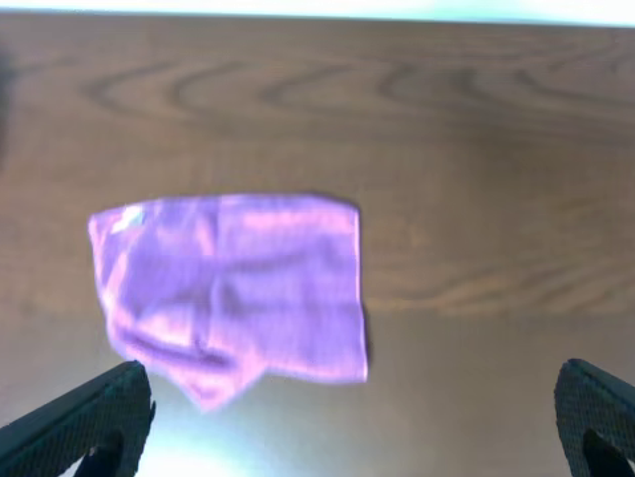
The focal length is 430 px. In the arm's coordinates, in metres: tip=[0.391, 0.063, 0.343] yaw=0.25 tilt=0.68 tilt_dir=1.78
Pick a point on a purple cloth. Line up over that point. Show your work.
Purple cloth: at (230, 296)
Spot straight below the gripper: (333, 357)
Error right in the image ~ -0.102 m
Error up in the image ~ 0.056 m
Image right, in the arm's axes = (cos(yaw), sin(yaw)) = (cos(0.25), sin(0.25)) = (0.969, 0.247)
Image up, in the arm's axes = (-sin(yaw), cos(yaw)) = (-0.247, 0.969)
Move = error right * image right + error up * image up = -0.102 * (0.969, 0.247) + 0.056 * (-0.247, 0.969) = (-0.113, 0.029) m
Goal = tip + move = (0.391, 0.063) + (-0.113, 0.029) = (0.278, 0.092) m
Length of the move = sqrt((-0.113)**2 + 0.029**2) = 0.117 m
Lined up already (within 0.02 m)? 0.117 >= 0.02, so no
